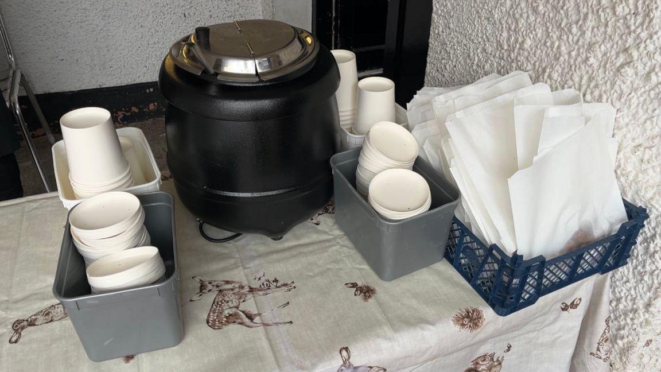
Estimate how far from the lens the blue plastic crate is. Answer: ~116.0 centimeters
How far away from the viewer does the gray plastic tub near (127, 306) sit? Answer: ~104.7 centimeters
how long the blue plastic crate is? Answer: ~33.4 centimeters
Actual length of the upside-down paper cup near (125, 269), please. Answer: ~12.7 centimeters
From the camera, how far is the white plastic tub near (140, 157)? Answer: ~141.0 centimeters
